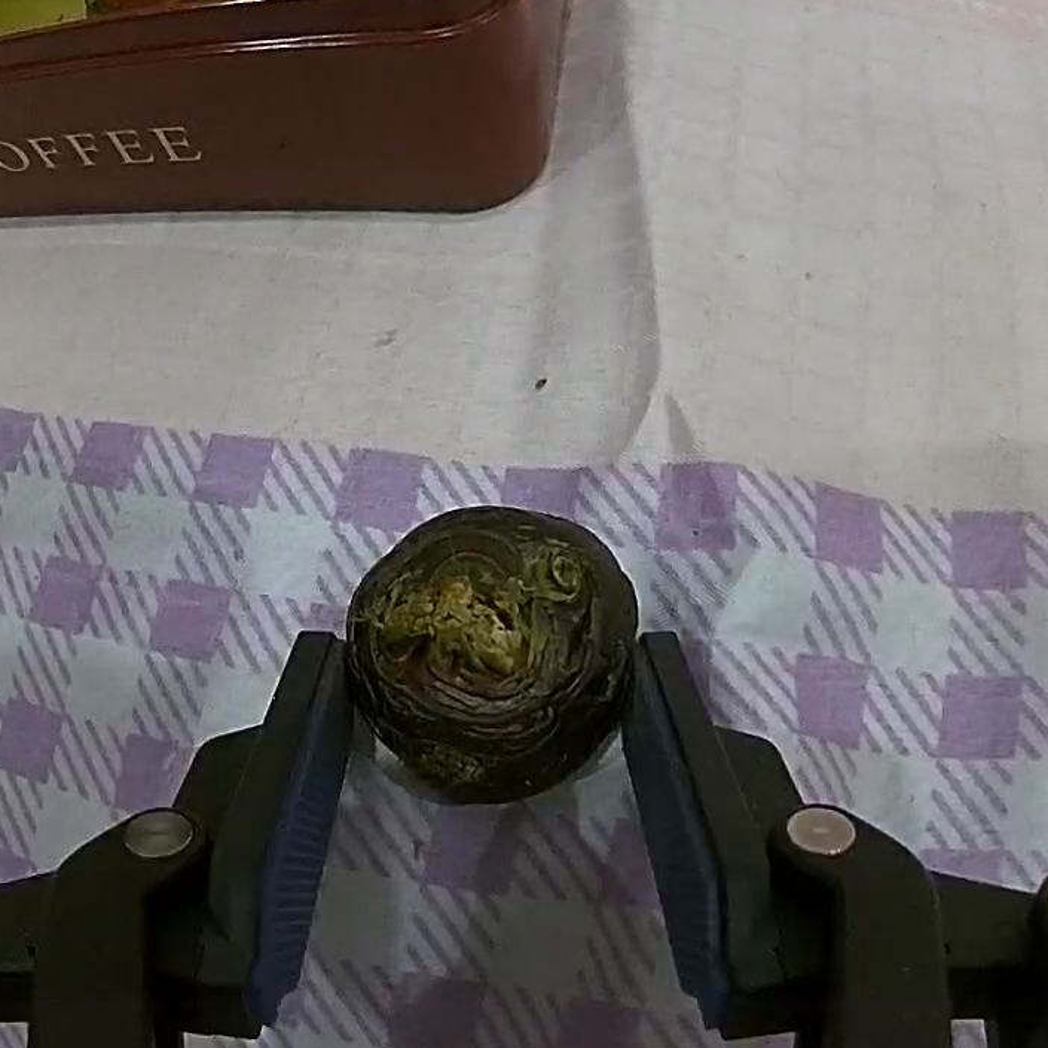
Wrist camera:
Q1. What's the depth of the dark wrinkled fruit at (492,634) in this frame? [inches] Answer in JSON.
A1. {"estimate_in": 4}

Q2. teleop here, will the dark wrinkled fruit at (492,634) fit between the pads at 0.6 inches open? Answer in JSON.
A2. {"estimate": false}

